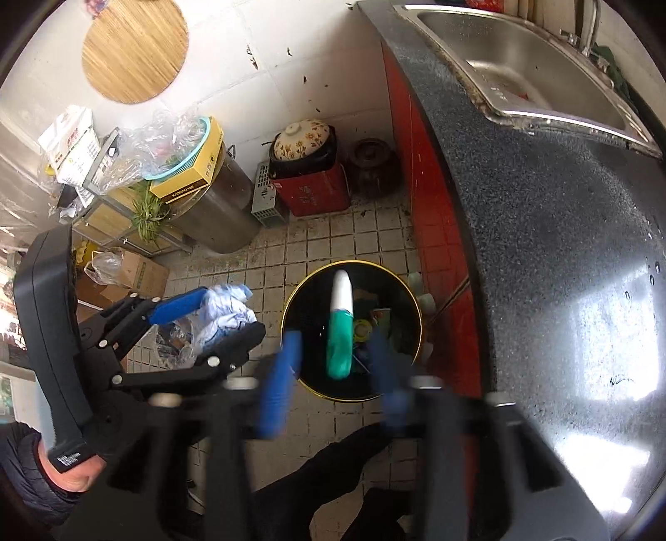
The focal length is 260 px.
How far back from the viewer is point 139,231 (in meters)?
0.767

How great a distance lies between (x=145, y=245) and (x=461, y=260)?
4.432ft

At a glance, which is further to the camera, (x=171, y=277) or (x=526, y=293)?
(x=171, y=277)

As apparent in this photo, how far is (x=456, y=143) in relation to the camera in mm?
169

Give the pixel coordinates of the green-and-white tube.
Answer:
(341, 321)

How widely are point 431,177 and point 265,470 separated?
112.8 centimetres

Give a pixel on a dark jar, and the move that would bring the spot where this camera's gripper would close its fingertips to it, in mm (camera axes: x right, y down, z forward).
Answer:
(373, 167), offset (138, -413, 728)

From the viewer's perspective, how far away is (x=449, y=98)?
187mm

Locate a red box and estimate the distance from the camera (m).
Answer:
(312, 192), 0.915 m

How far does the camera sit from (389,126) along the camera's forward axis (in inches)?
35.02

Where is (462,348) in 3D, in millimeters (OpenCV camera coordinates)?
(179, 107, 315)

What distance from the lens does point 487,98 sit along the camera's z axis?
16.6 cm

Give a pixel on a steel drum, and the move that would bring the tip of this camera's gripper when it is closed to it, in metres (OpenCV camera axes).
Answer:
(225, 208), offset (-0.420, -0.280, 0.772)

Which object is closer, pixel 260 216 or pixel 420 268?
pixel 420 268

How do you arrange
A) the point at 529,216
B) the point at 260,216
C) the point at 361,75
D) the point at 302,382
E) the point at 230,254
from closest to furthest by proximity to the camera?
the point at 529,216 < the point at 302,382 < the point at 361,75 < the point at 260,216 < the point at 230,254

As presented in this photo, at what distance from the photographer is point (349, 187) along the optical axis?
3.265ft

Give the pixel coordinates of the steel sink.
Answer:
(533, 75)

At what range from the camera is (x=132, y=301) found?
0.158 meters

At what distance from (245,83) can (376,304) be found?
2.772 feet

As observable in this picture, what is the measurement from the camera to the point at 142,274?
104.6 cm

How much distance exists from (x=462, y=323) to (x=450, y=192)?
212 mm

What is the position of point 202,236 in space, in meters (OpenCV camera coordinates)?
(-0.552, -0.149, 0.968)
